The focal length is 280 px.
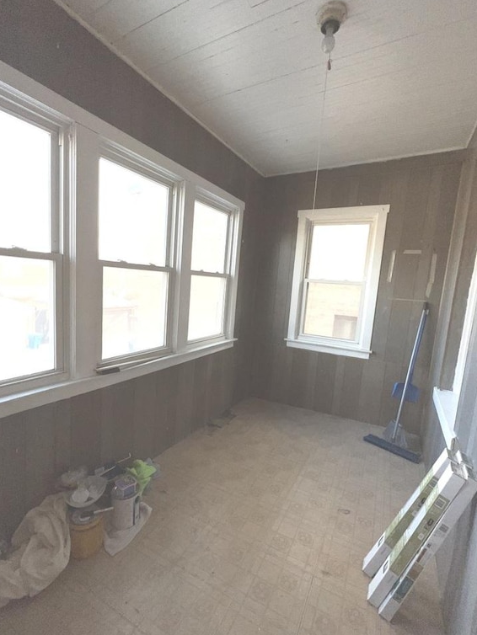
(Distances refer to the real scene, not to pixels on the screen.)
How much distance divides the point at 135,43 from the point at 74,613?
8.77 feet

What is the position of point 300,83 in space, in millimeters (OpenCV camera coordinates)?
(382, -1439, 1722)

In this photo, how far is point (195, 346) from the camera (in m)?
2.51

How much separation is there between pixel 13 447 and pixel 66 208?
1185 mm

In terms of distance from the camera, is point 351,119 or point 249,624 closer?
point 249,624

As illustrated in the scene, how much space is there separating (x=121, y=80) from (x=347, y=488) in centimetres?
293

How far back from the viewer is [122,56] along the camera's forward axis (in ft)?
5.08

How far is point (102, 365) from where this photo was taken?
66.0 inches

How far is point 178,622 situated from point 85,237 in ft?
5.86

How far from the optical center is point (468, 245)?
1983 mm

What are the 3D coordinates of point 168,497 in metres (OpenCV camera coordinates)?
(-0.45, 1.15, 1.78)

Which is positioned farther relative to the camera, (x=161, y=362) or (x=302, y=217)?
(x=302, y=217)

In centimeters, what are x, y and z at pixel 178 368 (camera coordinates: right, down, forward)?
(-50, 42, 229)

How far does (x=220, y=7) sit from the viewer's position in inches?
49.3

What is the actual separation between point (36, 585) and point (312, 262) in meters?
3.12

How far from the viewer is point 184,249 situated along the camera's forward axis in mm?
2141

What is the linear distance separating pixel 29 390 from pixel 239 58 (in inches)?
81.6

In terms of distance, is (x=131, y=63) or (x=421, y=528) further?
(x=131, y=63)

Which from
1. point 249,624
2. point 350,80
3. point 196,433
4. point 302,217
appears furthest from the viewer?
point 302,217

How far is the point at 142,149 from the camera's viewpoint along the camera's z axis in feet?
5.57

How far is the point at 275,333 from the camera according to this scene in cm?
332

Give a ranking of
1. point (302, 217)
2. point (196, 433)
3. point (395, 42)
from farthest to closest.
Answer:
point (302, 217)
point (196, 433)
point (395, 42)

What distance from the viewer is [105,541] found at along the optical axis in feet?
4.72
